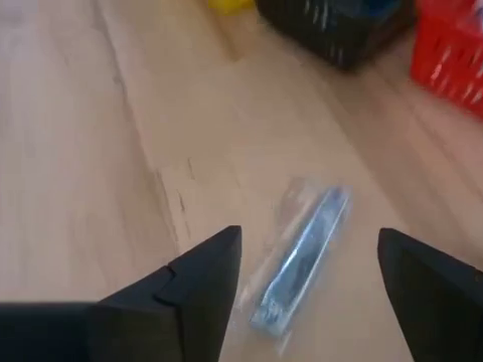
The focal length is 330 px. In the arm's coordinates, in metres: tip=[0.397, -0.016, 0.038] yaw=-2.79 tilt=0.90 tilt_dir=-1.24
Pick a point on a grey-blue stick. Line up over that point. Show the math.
Grey-blue stick: at (299, 255)
Spot straight below the gripper: (307, 274)
Error right in the image ≈ -0.004 m
Error up in the image ≈ 0.008 m
Image right, in the arm's axes = (cos(yaw), sin(yaw)) = (cos(-2.79), sin(-2.79)) = (-0.939, -0.344)
Image up, in the arm's axes = (-sin(yaw), cos(yaw)) = (0.344, -0.939)
Move = error right * image right + error up * image up = -0.004 * (-0.939, -0.344) + 0.008 * (0.344, -0.939) = (0.007, -0.006) m
Target = tip + move = (0.397, -0.016) + (0.007, -0.006) = (0.404, -0.022) m
Distance to move = sqrt(0.007^2 + (-0.006)^2) = 0.009 m
Lined up already (within 0.02 m)? 0.009 < 0.02, so yes
